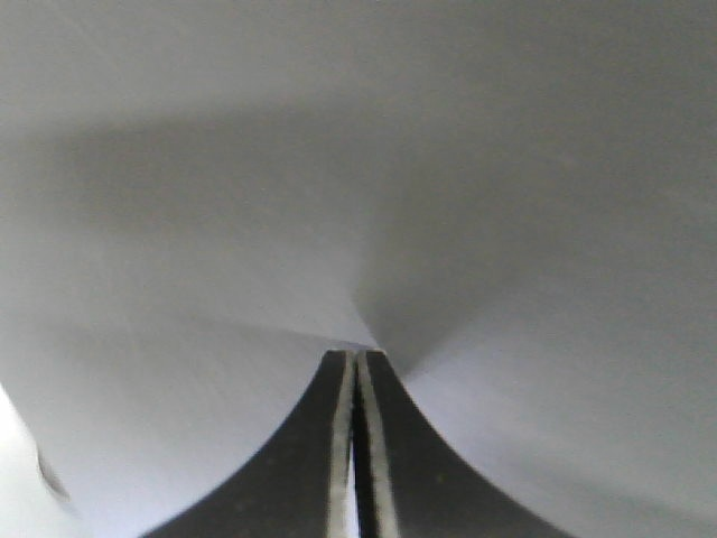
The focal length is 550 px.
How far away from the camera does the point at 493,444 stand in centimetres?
11.5

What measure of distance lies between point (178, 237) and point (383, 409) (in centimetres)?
6.8

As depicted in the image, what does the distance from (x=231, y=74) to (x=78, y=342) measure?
102mm

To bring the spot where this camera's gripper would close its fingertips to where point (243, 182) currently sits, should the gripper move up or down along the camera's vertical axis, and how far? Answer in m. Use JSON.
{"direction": "up", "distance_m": 0.045}

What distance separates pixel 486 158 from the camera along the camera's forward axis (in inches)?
3.60

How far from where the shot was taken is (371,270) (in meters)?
0.111

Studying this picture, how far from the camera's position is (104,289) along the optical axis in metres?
0.149

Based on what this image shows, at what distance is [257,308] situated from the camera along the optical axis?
12.9 centimetres

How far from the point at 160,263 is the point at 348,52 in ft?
0.235

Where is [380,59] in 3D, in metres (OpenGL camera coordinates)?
(0.003, 0.033, -0.096)

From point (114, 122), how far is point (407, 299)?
0.075m

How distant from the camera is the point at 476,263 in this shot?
10.0 cm

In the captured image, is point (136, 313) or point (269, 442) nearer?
point (269, 442)

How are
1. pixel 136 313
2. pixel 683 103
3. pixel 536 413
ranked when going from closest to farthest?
pixel 683 103 < pixel 536 413 < pixel 136 313

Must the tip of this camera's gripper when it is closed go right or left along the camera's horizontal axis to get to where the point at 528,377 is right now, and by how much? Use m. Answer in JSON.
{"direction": "right", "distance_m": 0.032}

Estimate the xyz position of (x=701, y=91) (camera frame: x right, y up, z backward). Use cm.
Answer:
(4.7, 2.2, -7.6)

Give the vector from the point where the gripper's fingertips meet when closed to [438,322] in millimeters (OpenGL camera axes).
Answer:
(15, 16, 12)

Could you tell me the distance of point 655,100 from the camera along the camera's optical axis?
8.0cm

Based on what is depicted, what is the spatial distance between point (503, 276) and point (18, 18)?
0.115 meters

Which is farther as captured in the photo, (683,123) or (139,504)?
(139,504)

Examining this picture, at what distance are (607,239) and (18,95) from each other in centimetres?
13.2

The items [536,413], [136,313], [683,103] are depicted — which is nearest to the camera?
[683,103]

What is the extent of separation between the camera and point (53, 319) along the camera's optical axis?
0.165 meters

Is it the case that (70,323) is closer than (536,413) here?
No

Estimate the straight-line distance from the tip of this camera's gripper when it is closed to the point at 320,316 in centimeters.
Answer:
1.8

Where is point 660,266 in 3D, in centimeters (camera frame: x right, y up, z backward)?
(4.8, -0.2, -9.0)

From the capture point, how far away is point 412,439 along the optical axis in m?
0.081
